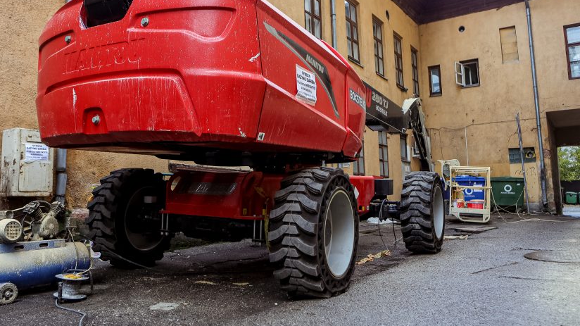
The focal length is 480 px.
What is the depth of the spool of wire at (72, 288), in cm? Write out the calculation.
Endpoints: (53, 293), (91, 293)
True size: about 26.7 cm
Size in the image = 91 - 53 = 38 px
Depth = focal length * true size / size in the image = 480 * 26.7 / 38 = 337.3 cm
